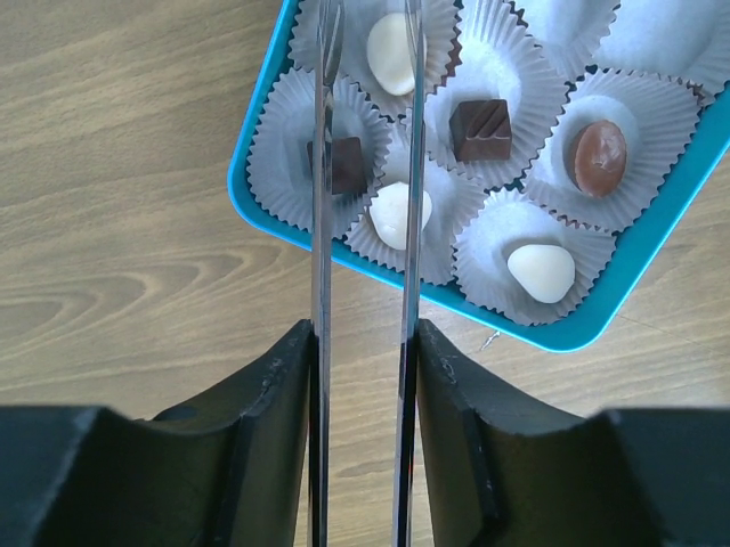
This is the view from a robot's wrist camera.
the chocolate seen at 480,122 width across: 2.7 centimetres
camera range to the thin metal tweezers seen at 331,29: 20.6 centimetres
